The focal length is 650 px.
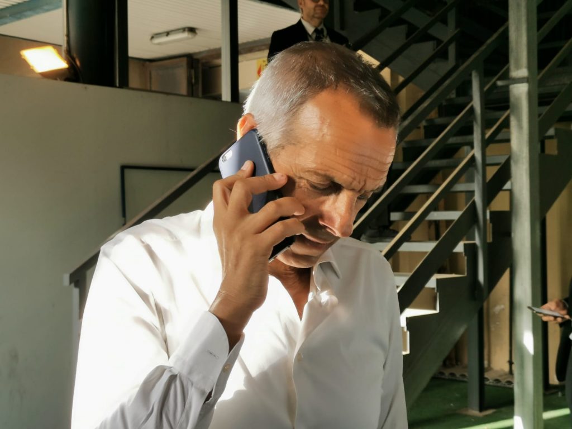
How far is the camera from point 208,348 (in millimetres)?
939

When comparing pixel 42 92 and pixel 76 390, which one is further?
pixel 42 92

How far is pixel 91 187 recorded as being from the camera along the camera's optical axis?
4762 millimetres

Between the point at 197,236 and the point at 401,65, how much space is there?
4.93m

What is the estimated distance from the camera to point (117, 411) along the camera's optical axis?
0.93m

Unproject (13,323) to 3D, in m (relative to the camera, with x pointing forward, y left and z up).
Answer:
(4.37, 1.84, -0.74)

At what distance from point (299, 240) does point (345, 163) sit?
18 centimetres

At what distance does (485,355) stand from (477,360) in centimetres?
143

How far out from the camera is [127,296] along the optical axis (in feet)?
3.54

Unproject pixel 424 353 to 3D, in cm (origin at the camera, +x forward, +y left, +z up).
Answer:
(348, -75, -75)

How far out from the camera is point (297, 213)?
3.37 ft

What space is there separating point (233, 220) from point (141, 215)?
2.37m

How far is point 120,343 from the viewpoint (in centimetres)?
102

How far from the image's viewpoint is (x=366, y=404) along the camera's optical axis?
128 cm

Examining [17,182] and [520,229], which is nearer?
[520,229]

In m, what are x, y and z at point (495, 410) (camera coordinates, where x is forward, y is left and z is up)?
(5.21, -1.69, -1.58)

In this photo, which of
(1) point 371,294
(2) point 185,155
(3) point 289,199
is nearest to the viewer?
(3) point 289,199

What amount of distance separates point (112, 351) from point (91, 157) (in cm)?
397

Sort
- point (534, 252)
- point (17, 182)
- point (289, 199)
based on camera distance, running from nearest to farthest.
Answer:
point (289, 199) < point (534, 252) < point (17, 182)

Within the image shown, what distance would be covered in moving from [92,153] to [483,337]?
3.49 m

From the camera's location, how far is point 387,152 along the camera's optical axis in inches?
47.6

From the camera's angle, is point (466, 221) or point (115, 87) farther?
point (115, 87)

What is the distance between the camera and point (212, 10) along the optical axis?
301 inches
